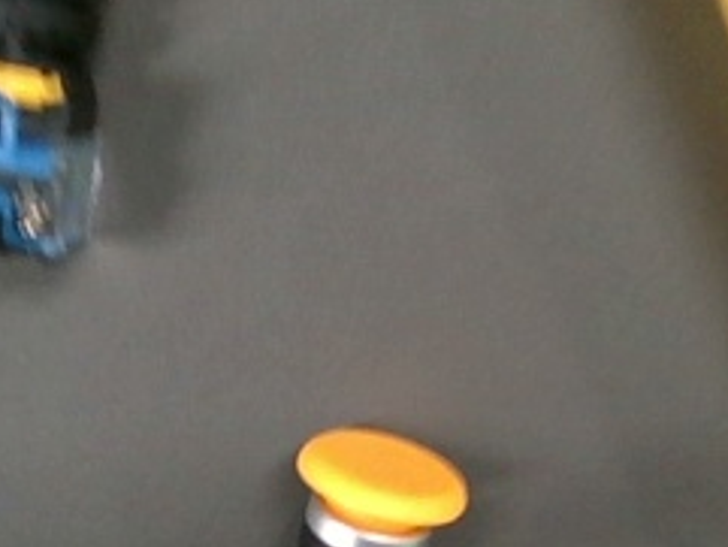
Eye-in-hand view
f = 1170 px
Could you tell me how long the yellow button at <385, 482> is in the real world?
about 3.9 cm
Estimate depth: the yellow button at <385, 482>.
about 26.0 cm
